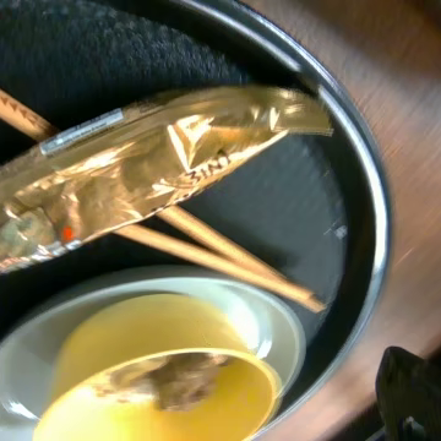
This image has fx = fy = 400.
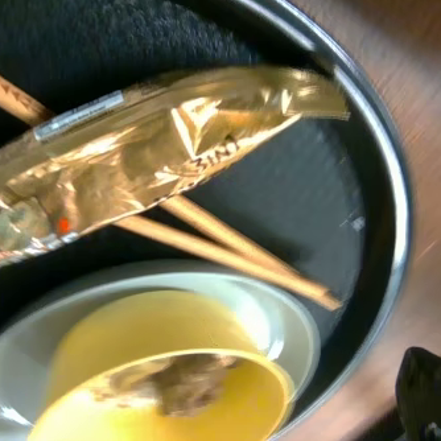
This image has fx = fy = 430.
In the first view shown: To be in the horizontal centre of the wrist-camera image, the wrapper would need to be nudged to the right.
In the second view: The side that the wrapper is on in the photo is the left.
